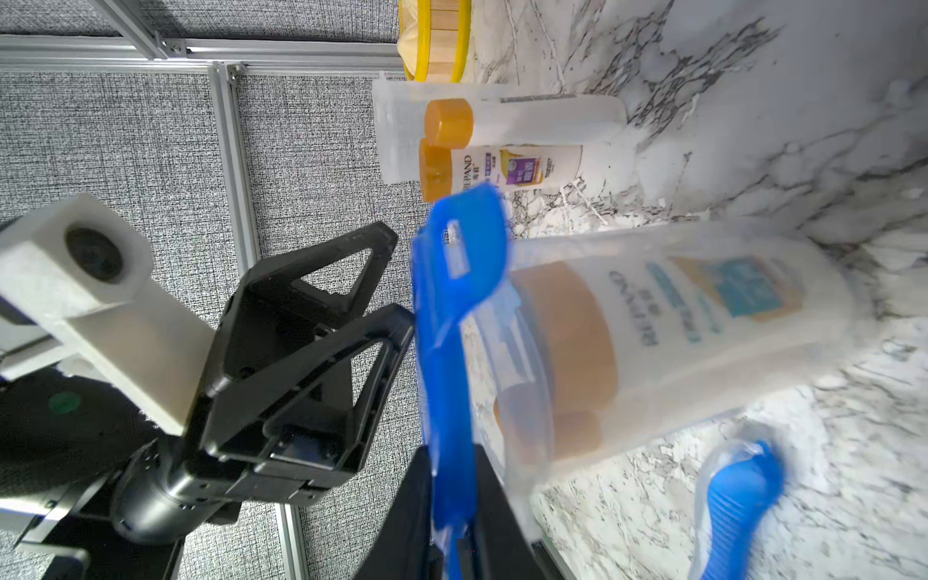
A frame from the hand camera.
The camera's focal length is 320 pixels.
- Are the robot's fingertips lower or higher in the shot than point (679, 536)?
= higher
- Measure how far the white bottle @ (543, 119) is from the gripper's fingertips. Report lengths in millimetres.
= 173
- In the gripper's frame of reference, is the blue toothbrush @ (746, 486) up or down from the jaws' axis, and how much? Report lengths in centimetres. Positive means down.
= +5.6
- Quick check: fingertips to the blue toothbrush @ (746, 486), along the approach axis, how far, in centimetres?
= 3.2
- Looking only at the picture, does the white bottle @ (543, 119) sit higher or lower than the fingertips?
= higher
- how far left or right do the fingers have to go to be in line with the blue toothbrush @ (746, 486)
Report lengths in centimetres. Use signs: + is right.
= +13.3
